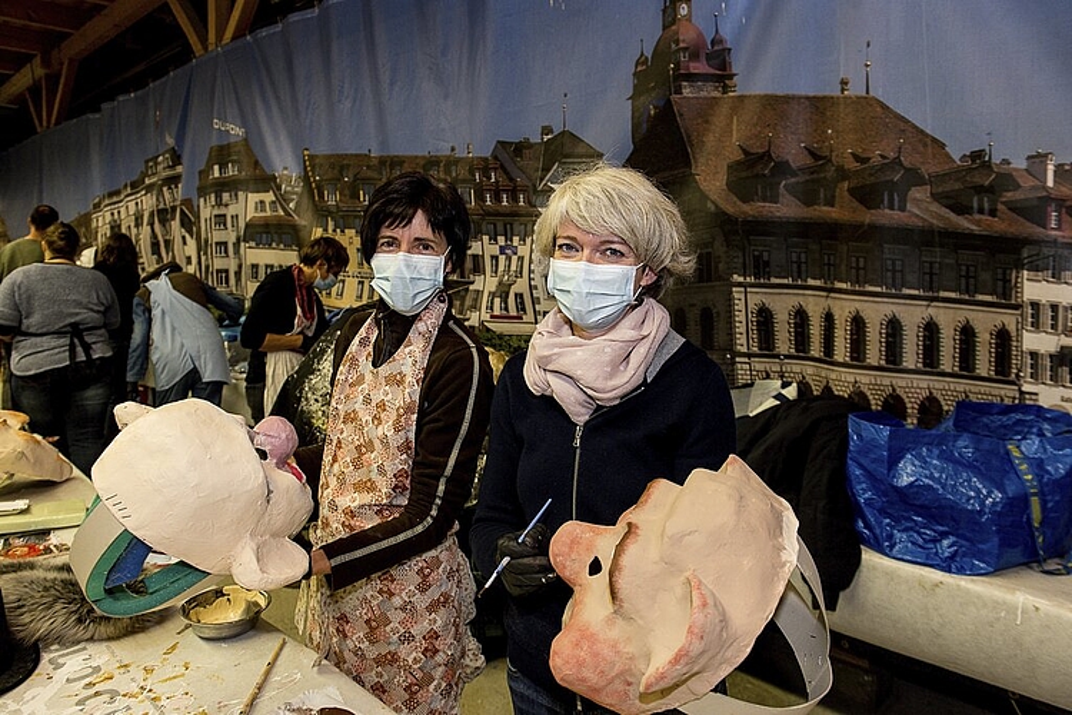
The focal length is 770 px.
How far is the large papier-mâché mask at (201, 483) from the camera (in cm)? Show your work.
Endpoints: (91, 470), (308, 564)
Actual size: about 35.6 cm
Size in the image = sqrt((308 - 91)^2 + (564 - 470)^2) = 236 px
Depth = focal length * actual size / size in the image = 770 * 35.6 / 236 = 116.2 cm
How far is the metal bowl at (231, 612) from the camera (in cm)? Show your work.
Endpoints: (186, 623), (270, 598)
Actual size: about 17.8 cm
Size in the image = sqrt((270 - 186)^2 + (623 - 598)^2) = 88 px
Depth = focal length * actual size / size in the image = 770 * 17.8 / 88 = 155.8 cm
